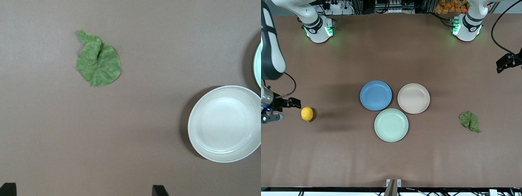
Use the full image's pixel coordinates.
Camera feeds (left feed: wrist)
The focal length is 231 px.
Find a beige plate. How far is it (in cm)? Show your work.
Position in the image: (228, 122)
Endpoints: (228, 85), (228, 162)
Apparent size = 162 - 85 = 77 px
Actual size ≈ 19.8 cm
Distance = focal length × actual size / apparent size = 231 × 19.8 / 77 = 59.4 cm
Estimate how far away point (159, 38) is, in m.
0.562
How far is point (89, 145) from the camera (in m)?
0.618
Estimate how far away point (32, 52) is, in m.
0.578
